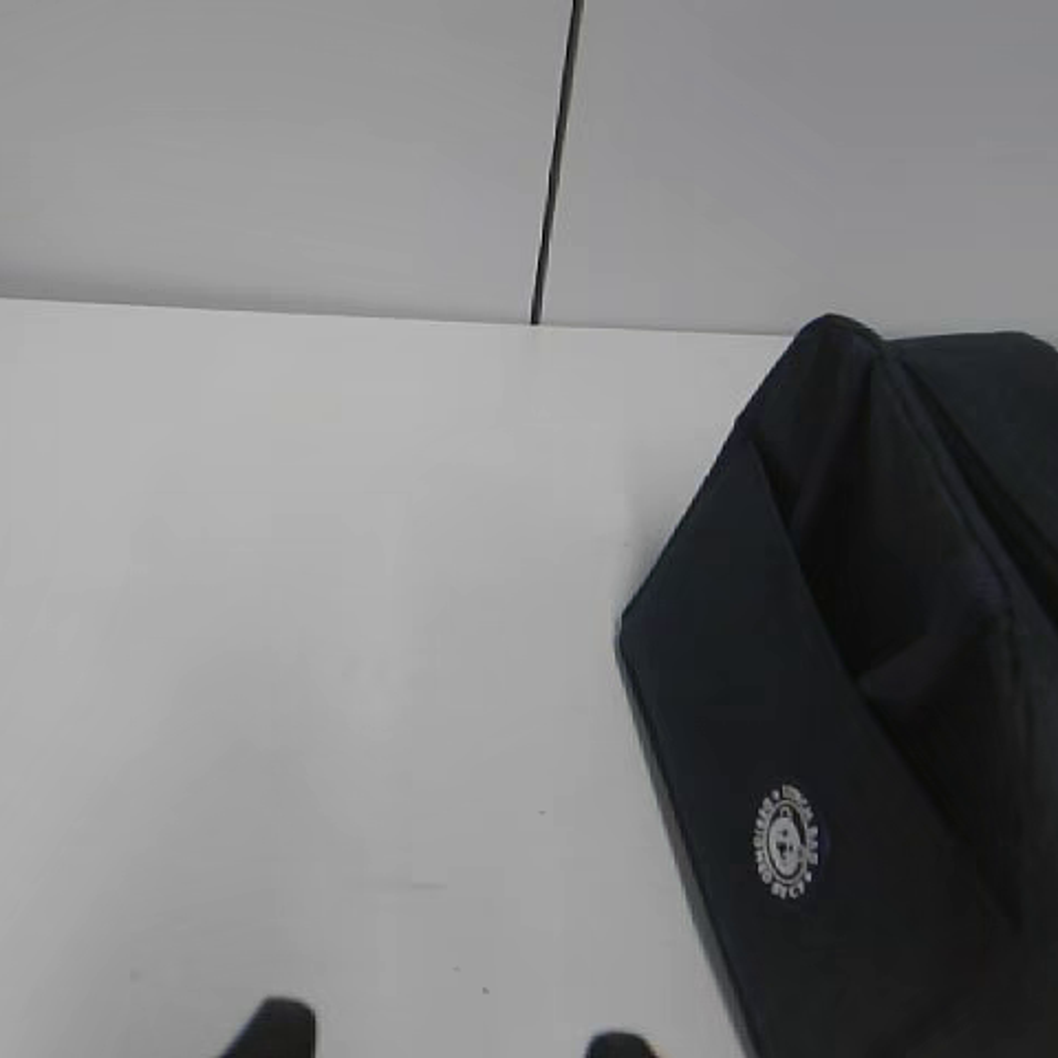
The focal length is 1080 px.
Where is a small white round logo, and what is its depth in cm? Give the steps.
Pixel: (787, 836)
Edges: (786, 785), (786, 900)
Apparent size = 900 - 785 = 115 px
Real size ≈ 3.6 cm
Depth = focal length × real size / apparent size = 1080 × 3.6 / 115 = 33.8 cm
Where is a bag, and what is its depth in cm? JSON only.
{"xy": [869, 629], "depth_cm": 34.6}
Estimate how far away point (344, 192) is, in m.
0.70
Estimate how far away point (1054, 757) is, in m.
0.27
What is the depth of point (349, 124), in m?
0.67
